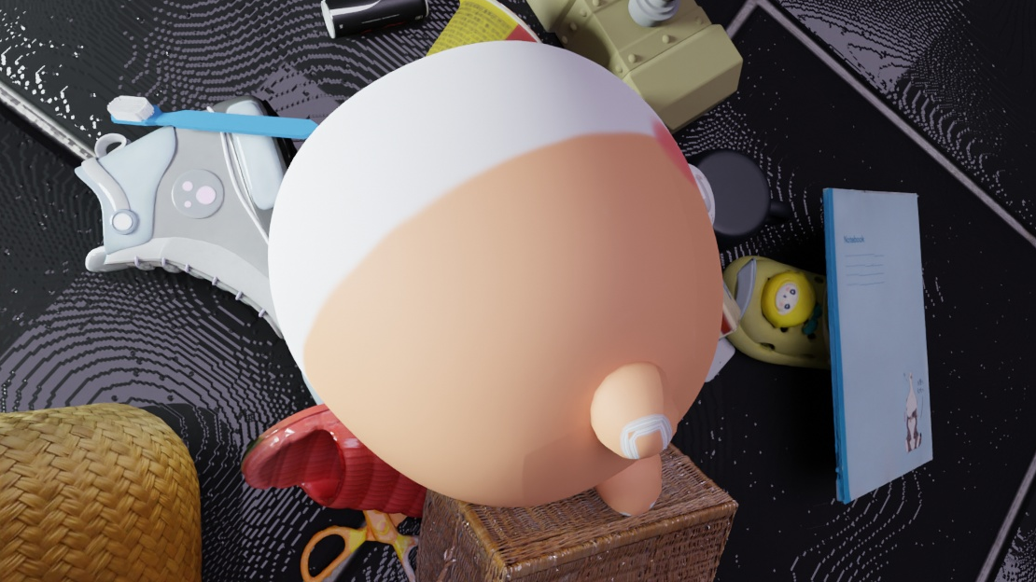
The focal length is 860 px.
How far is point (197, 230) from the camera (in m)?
0.569
